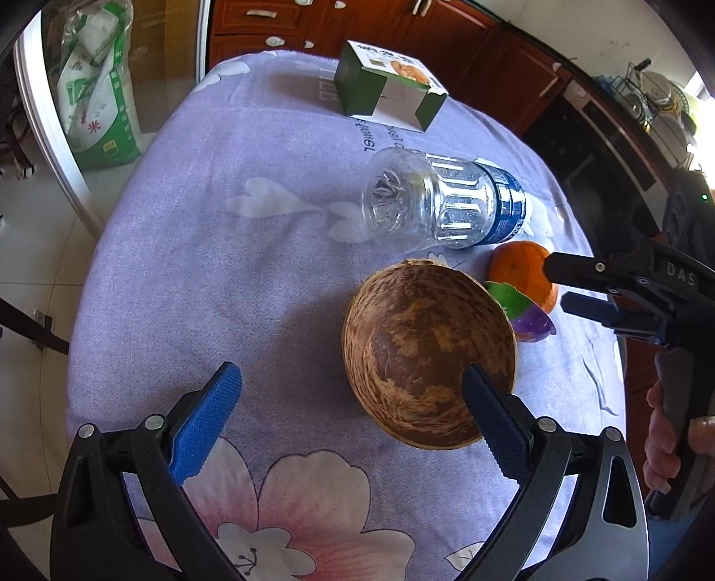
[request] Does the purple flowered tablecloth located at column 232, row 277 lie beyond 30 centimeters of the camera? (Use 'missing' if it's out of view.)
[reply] no
